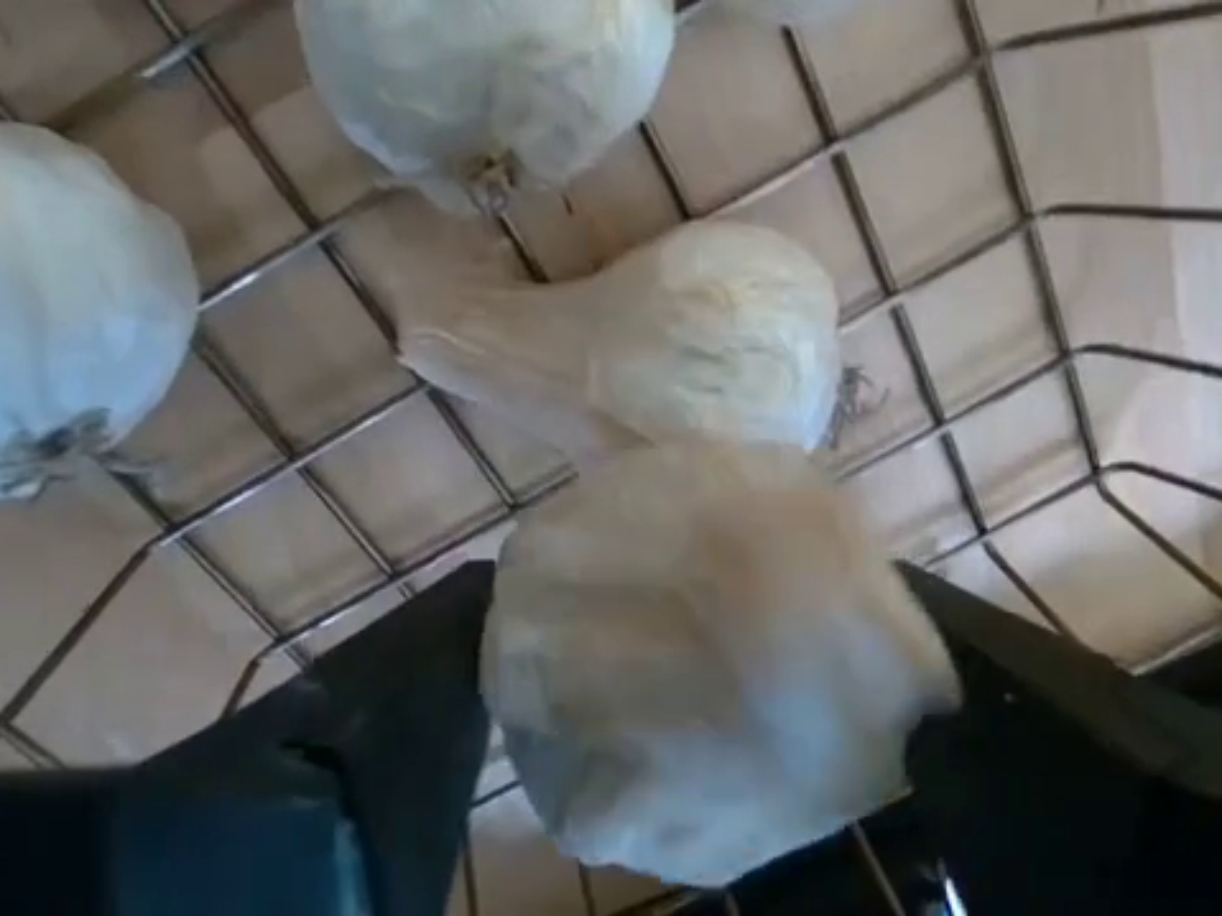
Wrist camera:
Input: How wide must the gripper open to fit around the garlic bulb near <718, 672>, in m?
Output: 0.045 m
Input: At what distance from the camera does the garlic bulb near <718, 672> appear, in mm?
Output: 84 mm
